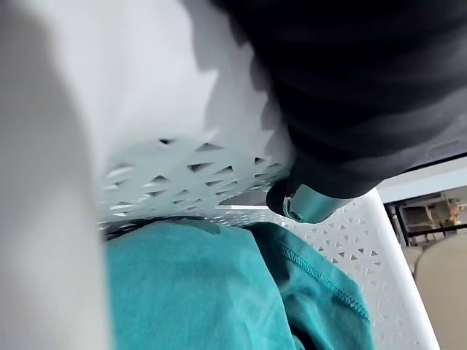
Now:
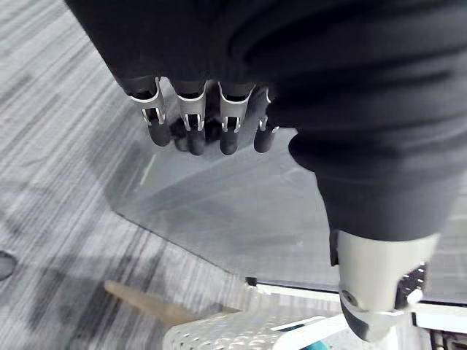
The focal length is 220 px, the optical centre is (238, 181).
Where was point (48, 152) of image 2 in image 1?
out of view
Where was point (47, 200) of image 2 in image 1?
out of view
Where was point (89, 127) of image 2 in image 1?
out of view
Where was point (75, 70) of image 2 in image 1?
out of view
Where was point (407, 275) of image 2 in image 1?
moved
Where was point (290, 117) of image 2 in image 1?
on the gripper
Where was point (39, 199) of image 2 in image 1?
out of view
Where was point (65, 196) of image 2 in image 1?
out of view
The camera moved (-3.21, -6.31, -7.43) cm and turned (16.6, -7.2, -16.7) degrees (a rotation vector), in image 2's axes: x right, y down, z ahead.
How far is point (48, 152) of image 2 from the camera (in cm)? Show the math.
In image 1: out of view, so can't triangulate
Depth: about 52.3 cm
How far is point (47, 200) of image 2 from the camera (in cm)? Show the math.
In image 1: out of view, so can't triangulate
Depth: about 50.1 cm
